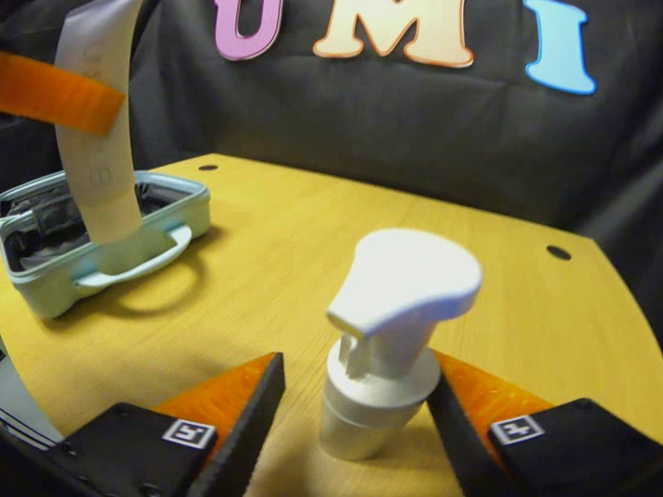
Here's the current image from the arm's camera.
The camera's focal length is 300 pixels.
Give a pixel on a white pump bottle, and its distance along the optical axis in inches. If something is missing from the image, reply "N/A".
(381, 349), 3.8 inches
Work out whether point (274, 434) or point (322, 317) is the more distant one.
point (322, 317)
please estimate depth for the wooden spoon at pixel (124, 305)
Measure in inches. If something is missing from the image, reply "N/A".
N/A
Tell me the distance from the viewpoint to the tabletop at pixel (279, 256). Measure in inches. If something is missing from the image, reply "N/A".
about 16.8 inches
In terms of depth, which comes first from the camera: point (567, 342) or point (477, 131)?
point (567, 342)
